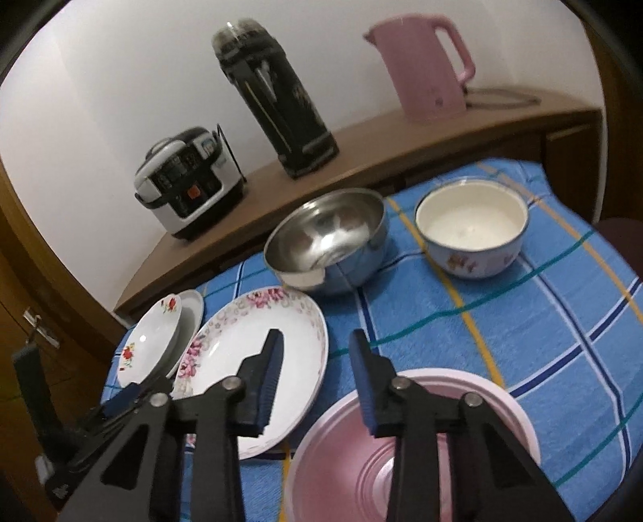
Less than 1 m from the camera: is that where point x=314, y=80 is?
Options: No | Yes
Yes
Less than 0.24 m from the camera: is that where point x=120, y=277 is?
Options: No | Yes
No
Less than 0.6 m from the camera: is that where point x=291, y=287 is?
Options: Yes | No
Yes
Less than 0.4 m from the camera: is that where point x=326, y=314 is?
Options: No | Yes
Yes
Less than 0.1 m from the camera: is that where point x=521, y=230 is?
Options: No | Yes
No
